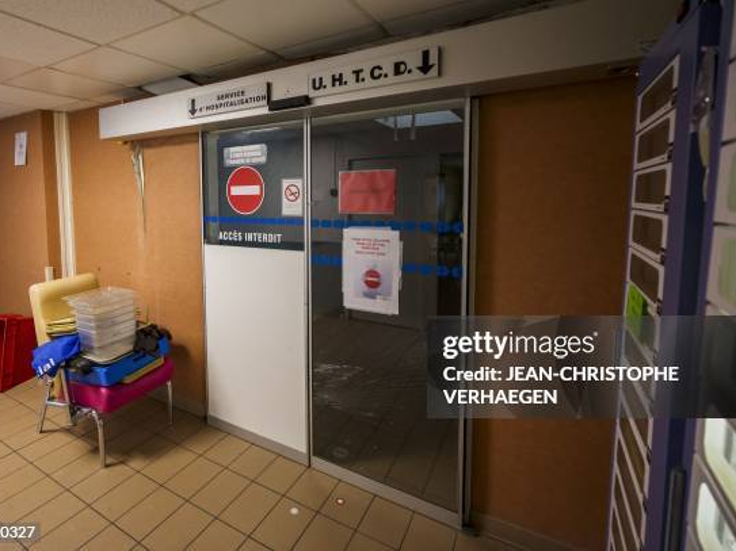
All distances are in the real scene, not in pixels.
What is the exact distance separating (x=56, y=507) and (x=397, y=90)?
3.03 meters

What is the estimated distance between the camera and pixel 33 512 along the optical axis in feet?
7.35

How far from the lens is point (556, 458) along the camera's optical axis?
2043 mm

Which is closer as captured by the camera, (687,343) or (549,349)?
(687,343)

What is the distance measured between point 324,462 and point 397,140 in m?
2.13

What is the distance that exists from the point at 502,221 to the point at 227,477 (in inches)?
92.7

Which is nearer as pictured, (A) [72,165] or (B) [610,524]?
(B) [610,524]

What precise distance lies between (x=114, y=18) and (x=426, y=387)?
2.80m

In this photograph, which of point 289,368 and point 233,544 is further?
point 289,368

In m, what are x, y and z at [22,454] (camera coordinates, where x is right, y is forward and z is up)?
(-2.46, 2.76, -1.27)

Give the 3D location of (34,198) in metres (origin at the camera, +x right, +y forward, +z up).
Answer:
(-3.34, 3.89, 0.77)

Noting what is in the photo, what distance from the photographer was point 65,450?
282 centimetres

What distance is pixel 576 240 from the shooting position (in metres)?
1.90

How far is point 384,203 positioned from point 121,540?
2319 millimetres

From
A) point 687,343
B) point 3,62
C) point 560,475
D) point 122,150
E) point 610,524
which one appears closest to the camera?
point 687,343

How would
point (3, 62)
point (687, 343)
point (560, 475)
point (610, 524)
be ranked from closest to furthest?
1. point (687, 343)
2. point (610, 524)
3. point (560, 475)
4. point (3, 62)

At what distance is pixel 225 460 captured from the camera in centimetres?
280

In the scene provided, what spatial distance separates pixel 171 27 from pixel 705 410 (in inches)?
104

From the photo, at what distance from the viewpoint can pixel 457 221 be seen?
2126 mm

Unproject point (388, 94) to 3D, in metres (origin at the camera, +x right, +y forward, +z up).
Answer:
(0.10, 1.99, 0.90)

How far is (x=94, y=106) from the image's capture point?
3550mm

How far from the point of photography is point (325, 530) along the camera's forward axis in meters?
2.24

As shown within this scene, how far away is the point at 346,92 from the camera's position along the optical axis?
2.11 meters
